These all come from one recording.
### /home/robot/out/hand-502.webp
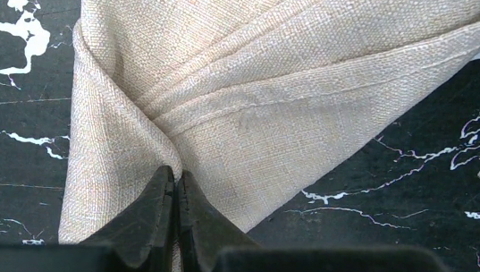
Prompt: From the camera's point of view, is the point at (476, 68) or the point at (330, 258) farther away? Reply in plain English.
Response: The farther one is the point at (476, 68).

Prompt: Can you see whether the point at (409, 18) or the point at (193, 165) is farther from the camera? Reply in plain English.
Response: The point at (193, 165) is the farther one.

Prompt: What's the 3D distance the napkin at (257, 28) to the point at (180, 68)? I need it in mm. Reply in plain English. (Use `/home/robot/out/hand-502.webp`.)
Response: 30 mm or so.

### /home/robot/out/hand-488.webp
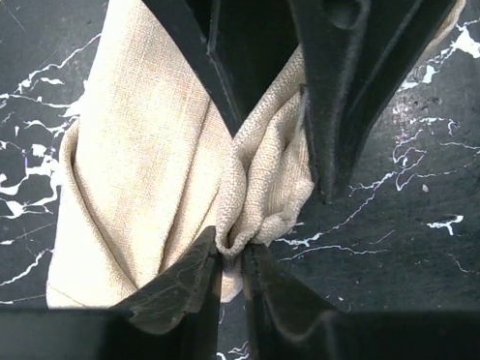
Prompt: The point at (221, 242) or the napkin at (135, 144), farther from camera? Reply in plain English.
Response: Probably the napkin at (135, 144).

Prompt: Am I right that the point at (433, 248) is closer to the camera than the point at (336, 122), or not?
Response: no

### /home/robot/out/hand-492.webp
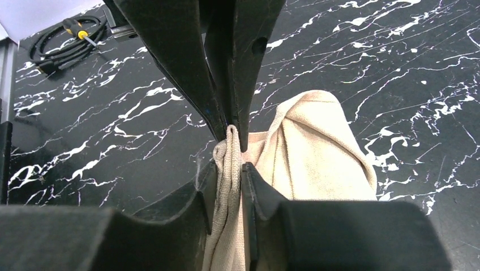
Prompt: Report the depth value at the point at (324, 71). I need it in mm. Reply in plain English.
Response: Close to 269 mm.

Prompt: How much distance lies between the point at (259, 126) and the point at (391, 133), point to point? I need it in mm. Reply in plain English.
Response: Estimated: 116 mm.

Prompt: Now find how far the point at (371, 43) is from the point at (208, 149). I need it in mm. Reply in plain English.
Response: Estimated: 221 mm.

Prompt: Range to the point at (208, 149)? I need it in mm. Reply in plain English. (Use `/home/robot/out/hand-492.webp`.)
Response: About 240 mm.

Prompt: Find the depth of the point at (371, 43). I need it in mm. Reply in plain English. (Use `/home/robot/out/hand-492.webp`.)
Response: 279 mm, roughly.

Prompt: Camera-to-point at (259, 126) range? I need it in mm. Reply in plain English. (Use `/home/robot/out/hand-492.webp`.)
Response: I'd estimate 243 mm.

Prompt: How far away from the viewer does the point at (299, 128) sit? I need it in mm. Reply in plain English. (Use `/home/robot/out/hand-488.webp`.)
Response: Approximately 137 mm.

